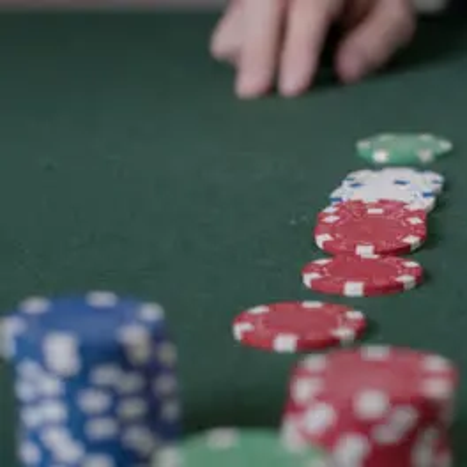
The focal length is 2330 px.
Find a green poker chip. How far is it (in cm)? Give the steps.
Pixel: (404, 147)
Edges: (358, 149), (451, 147)
Apparent size = √((451 − 358)² + (149 − 147)²) = 93 px
Actual size ≈ 3.6 cm
Depth = focal length × actual size ÷ apparent size = 2330 × 3.6 ÷ 93 = 90.2 cm
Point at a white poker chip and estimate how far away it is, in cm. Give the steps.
Pixel: (386, 195)
Edges: (333, 191), (436, 199)
Apparent size = √((436 − 333)² + (199 − 191)²) = 103 px
Actual size ≈ 3.7 cm
Depth = focal length × actual size ÷ apparent size = 2330 × 3.7 ÷ 103 = 83.7 cm
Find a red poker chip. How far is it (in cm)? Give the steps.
Pixel: (374, 375)
Edges: (290, 379), (457, 374)
Apparent size = √((457 − 290)² + (379 − 374)²) = 167 px
Actual size ≈ 4.4 cm
Depth = focal length × actual size ÷ apparent size = 2330 × 4.4 ÷ 167 = 61.4 cm
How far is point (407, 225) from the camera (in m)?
0.797
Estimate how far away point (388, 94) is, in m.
1.033
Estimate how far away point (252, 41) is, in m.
1.023
